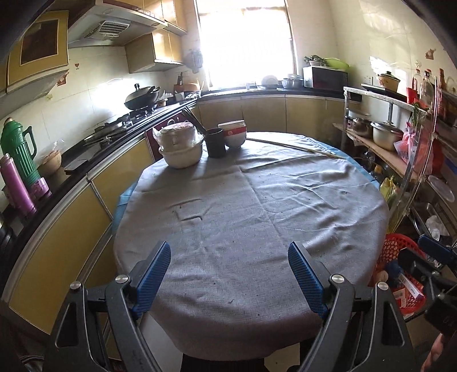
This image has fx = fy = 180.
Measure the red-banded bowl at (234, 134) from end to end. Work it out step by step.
Real size ≈ 11.3 cm
Endpoints: (231, 121), (236, 148)
Size in the image = √((236 − 231)² + (148 − 121)²) = 27 px
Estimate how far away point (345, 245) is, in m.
0.29
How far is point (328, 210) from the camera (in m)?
0.38
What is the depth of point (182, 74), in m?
1.74
